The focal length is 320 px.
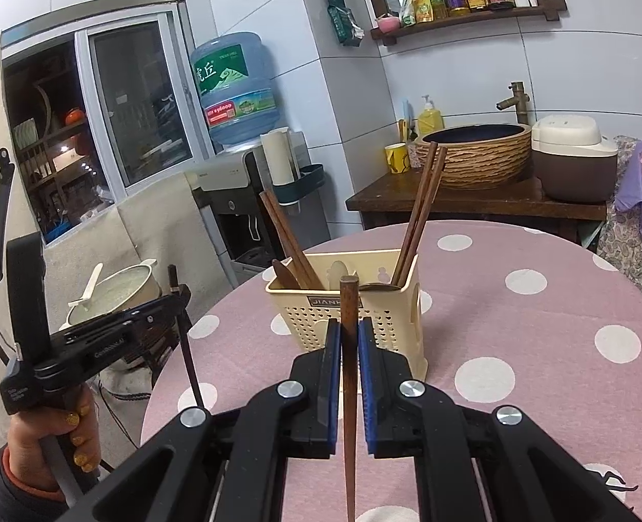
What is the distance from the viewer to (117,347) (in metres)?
0.167

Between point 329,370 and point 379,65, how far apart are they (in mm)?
1338

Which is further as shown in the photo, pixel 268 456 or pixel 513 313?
pixel 513 313

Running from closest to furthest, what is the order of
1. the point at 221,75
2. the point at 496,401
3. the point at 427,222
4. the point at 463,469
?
the point at 463,469, the point at 496,401, the point at 427,222, the point at 221,75

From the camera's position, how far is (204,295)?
3.991 ft

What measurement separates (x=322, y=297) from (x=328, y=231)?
3.218ft

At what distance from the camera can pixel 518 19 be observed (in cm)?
68.4

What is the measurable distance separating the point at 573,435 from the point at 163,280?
1211 millimetres

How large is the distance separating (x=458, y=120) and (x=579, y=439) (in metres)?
1.168

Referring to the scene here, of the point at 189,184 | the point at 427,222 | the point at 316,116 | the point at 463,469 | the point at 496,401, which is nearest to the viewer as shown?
the point at 463,469

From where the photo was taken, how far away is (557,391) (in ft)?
0.806

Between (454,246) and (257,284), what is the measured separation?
41.5cm

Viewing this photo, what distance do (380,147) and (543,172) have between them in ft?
2.237

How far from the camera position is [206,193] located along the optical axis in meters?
1.124

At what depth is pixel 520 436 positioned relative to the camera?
50 mm

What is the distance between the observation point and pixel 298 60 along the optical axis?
910mm

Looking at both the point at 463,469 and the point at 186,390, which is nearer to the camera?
the point at 463,469

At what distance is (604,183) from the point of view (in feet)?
1.575

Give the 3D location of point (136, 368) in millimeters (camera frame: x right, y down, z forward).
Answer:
(-468, 271, 661)

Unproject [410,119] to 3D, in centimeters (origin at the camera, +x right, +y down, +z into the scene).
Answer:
(35.5, -57.6, 115.3)

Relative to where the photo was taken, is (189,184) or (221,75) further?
(189,184)

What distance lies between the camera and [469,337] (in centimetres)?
36.8

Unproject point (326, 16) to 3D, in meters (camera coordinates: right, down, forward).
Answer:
(-0.001, -0.839, 0.849)
